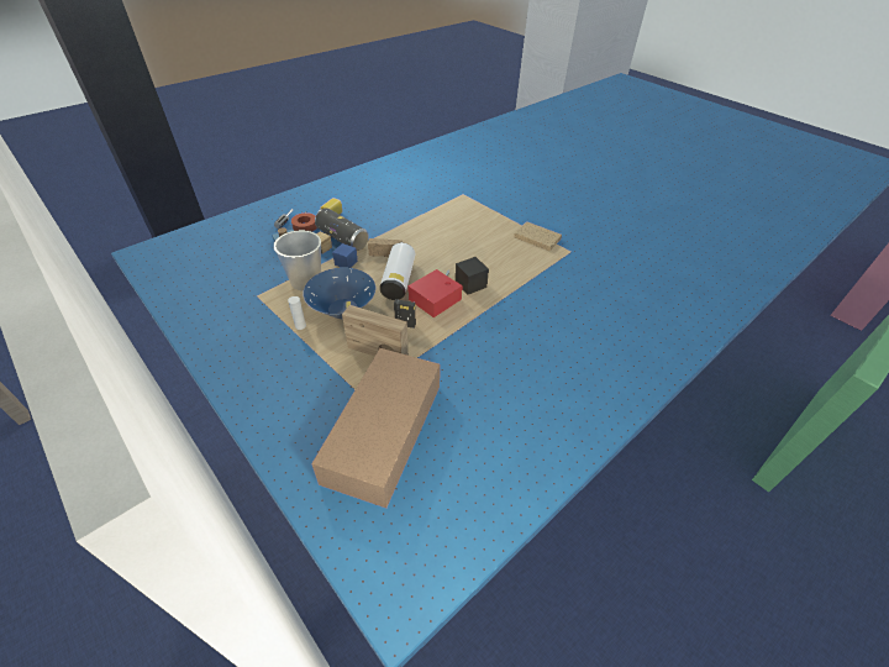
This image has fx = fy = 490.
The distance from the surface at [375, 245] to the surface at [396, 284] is 6 inches.
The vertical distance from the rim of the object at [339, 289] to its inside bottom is 2 inches.
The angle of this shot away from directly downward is 45 degrees.
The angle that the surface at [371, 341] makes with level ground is 90 degrees.
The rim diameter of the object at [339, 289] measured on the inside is 5 inches.
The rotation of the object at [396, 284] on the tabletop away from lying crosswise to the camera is 84 degrees.
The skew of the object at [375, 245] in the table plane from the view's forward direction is 88 degrees.
